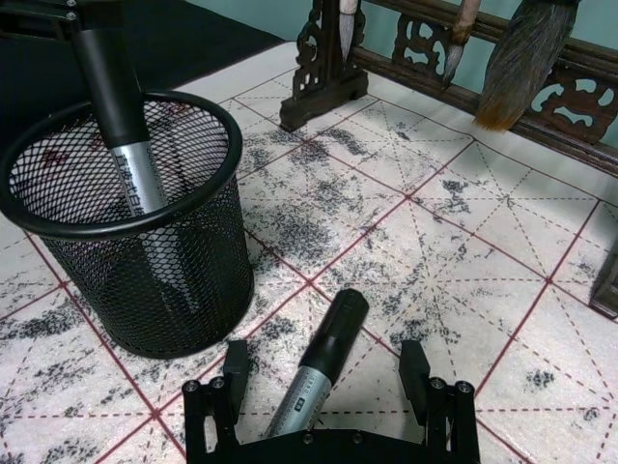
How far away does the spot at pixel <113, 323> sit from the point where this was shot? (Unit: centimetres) Approximately 16.6 centimetres.
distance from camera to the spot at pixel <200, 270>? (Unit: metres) Approximately 0.152 metres.
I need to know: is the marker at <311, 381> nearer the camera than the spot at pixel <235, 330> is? Yes.
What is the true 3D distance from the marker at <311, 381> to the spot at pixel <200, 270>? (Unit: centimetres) Approximately 6.7 centimetres.
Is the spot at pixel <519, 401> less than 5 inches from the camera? No.
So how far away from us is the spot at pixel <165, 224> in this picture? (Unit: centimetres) Approximately 12.1 centimetres.
